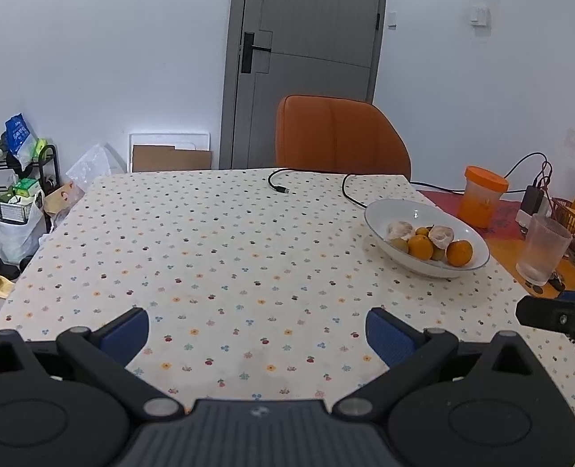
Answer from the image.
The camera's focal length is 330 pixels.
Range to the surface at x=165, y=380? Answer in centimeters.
24.5 cm from the camera.
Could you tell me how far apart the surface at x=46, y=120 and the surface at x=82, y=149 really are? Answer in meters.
About 0.312 m apart.
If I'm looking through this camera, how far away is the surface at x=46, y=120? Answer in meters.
1.493 m, roughly.
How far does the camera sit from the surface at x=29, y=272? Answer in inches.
It's 12.5 in away.
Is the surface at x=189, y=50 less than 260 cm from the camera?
Yep
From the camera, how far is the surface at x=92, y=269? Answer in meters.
Looks like 0.352 m.
